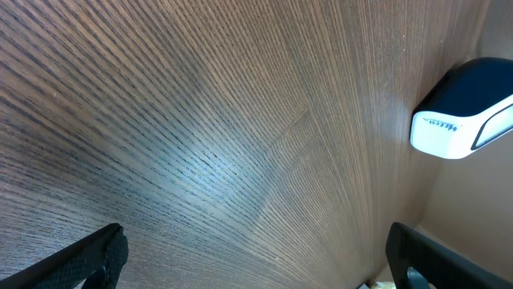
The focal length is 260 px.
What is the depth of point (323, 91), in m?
0.17
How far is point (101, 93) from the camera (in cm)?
9.2
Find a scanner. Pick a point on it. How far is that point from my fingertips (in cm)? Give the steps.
Where the fingertips would meet: pixel (254, 237), depth ≈ 9.5 cm
Scanner: pixel (461, 108), depth ≈ 27.3 cm
Forward = object depth − fingertip depth = 27.3 − 9.5 = 17.8 cm
Right of the fingertips ≈ 21.8 cm
Down from the fingertips ≈ -7.2 cm
Straight-line distance = √(forward² + right² + down²) = √(17.8² + 21.8² + (-7.2)²) = 29.1 cm
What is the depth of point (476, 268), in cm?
6.2
